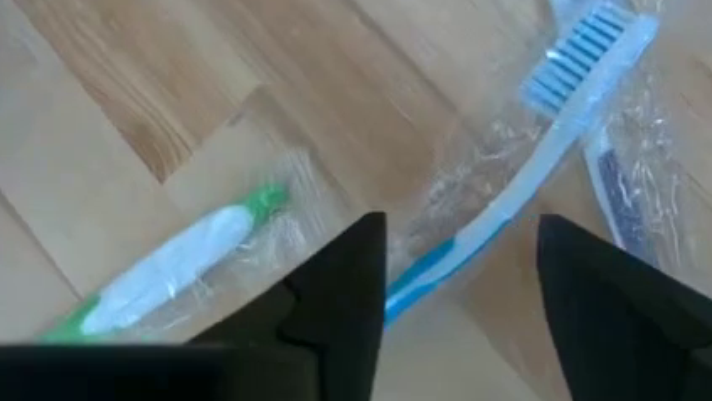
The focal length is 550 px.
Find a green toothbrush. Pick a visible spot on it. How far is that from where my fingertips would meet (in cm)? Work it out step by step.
Where the fingertips would meet: at (464, 235), depth ≈ 10.9 cm
Green toothbrush: at (184, 265), depth ≈ 15.6 cm
Forward = object depth − fingertip depth = 15.6 − 10.9 = 4.7 cm
Right of the fingertips ≈ -7.5 cm
Down from the fingertips ≈ 1.7 cm
Total distance = √(forward² + right² + down²) = √(4.7² + (-7.5)² + 1.7²) = 9.0 cm
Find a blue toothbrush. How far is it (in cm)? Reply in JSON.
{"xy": [547, 157], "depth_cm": 13.9}
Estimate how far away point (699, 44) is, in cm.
13.3
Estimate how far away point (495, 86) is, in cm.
14.2
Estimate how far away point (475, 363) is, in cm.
14.2
